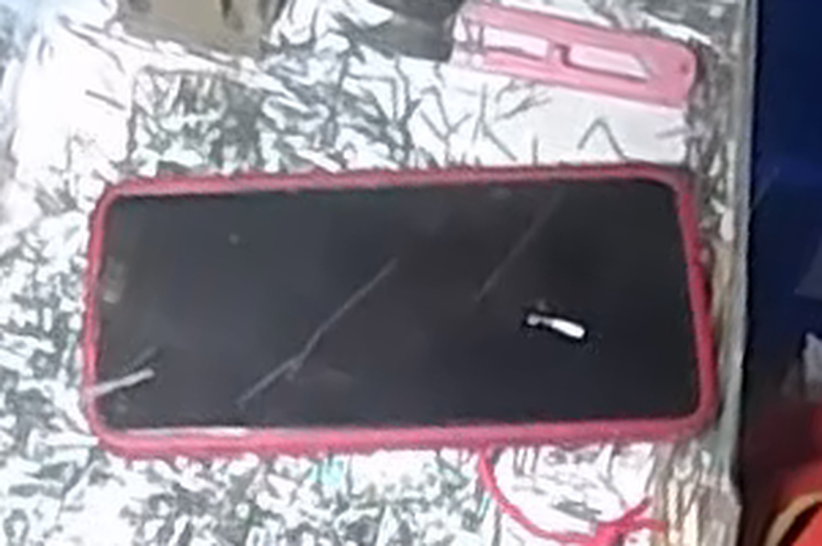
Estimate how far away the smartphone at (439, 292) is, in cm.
43.9
